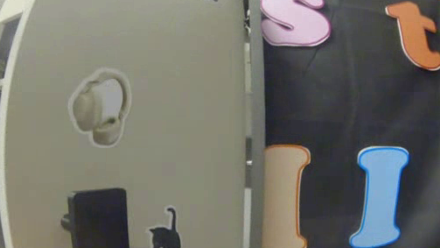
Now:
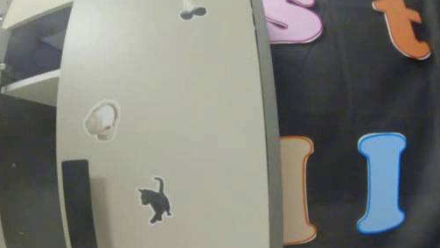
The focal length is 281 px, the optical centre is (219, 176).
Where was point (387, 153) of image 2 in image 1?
[388, 168]
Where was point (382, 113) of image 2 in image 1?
[386, 125]
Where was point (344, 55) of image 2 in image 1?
[351, 62]
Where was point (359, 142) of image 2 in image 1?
[359, 155]
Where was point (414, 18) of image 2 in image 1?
[428, 27]
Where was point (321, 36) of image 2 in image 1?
[328, 40]
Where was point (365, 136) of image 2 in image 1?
[366, 148]
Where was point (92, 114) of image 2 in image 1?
moved
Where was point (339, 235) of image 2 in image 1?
out of view
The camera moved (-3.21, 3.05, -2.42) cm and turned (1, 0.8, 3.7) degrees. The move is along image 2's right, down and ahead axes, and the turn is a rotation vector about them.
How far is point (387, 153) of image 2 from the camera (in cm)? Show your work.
Same point in image 1: (388, 168)
Lens distortion: too large to triangulate
Depth ≈ 70.0 cm
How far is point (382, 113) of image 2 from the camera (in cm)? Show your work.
Same point in image 1: (386, 125)
Lens distortion: too large to triangulate
Depth ≈ 69.6 cm
